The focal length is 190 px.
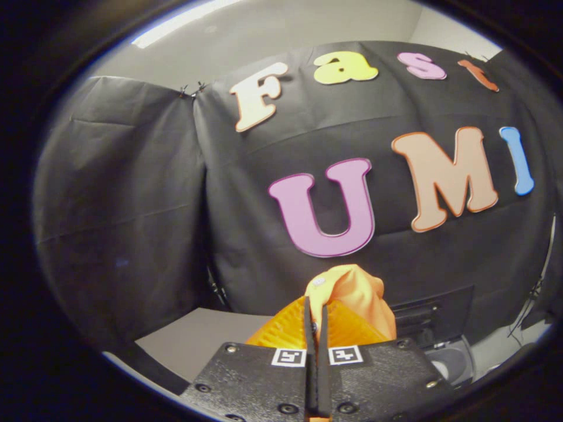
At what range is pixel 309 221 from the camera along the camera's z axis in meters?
0.55

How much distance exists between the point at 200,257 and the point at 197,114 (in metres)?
0.71

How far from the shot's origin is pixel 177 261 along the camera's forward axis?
0.55 metres

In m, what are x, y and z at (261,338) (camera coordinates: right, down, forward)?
(-0.014, 0.073, 0.077)

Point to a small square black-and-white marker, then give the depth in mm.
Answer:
(288, 357), 54 mm

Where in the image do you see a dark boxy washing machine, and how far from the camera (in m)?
(433, 319), 0.246 m

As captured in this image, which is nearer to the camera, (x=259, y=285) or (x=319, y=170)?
(x=319, y=170)

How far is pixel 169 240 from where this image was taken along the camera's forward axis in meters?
0.55

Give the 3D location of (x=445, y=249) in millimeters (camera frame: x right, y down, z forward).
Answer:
(457, 123, 387)

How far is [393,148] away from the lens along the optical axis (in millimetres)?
410

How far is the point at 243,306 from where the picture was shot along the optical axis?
678 mm

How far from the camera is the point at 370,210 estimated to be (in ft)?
1.52

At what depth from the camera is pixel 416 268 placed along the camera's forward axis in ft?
1.41

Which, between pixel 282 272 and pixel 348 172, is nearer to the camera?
pixel 348 172

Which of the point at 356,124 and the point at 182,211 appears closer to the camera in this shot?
the point at 356,124

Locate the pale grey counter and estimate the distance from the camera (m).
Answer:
(202, 340), 0.313 m

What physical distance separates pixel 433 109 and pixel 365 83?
0.23m

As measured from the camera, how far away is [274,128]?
0.56 m

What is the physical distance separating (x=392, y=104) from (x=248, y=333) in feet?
2.55

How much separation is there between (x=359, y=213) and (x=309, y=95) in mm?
459
